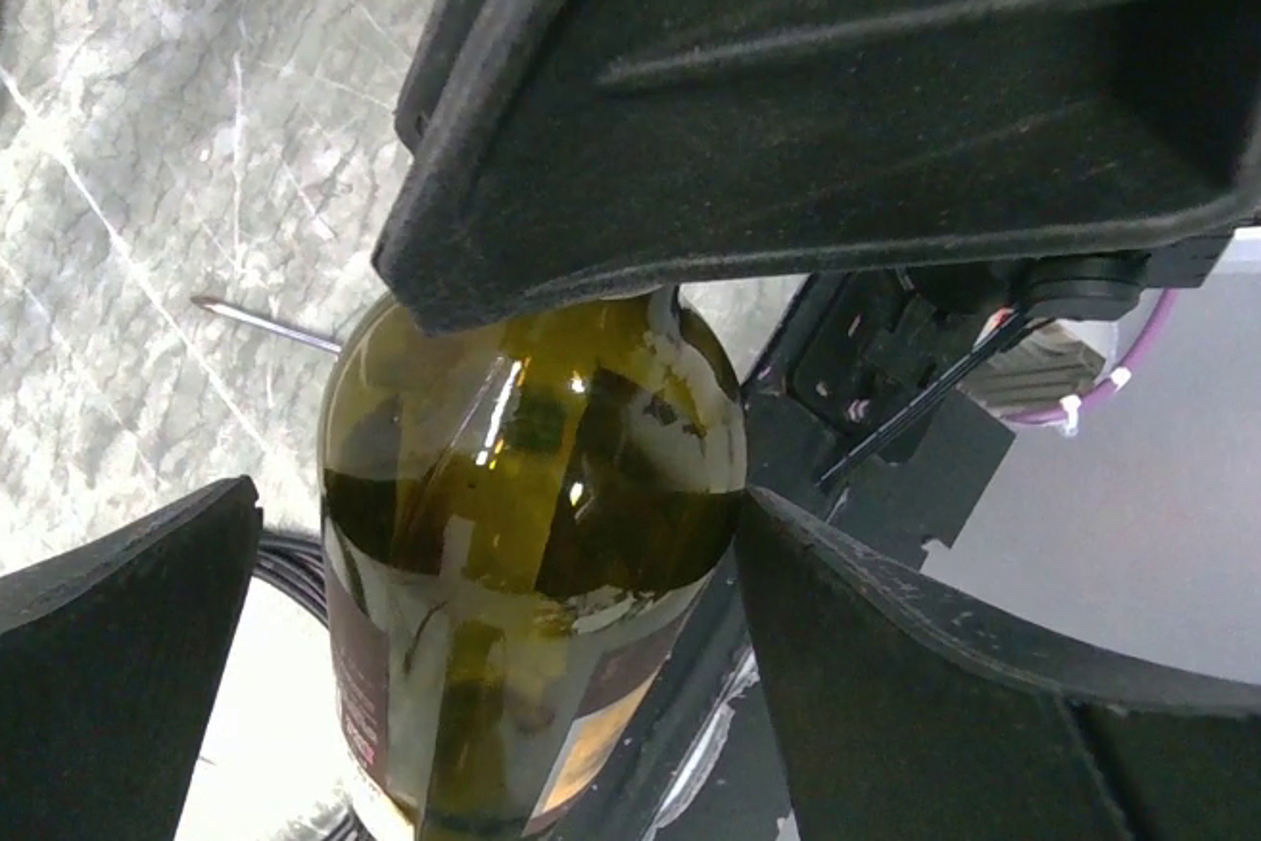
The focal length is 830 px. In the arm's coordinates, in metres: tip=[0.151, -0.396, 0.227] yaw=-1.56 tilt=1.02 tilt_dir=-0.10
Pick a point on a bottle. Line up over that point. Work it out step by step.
Bottle: pixel (532, 438)
Where the gripper would land: (493, 501)
Offset right in the image ≈ 0.000 m
Offset up in the image ≈ 0.008 m
Image right, in the arm's axes = (cos(yaw), sin(yaw)) = (cos(-1.56), sin(-1.56)) = (0.011, -1.000)
Image up, in the arm's axes = (-sin(yaw), cos(yaw)) = (1.000, 0.011)
Move = offset right * image right + offset up * image up = 0.000 * (0.011, -1.000) + 0.008 * (1.000, 0.011) = (0.008, 0.000) m
Goal = tip + move = (0.151, -0.396) + (0.008, 0.000) = (0.159, -0.396) m
Length of the move = sqrt(0.008^2 + 0.000^2) = 0.008 m
Lined up already (within 0.02 m)? 0.008 < 0.02, so yes
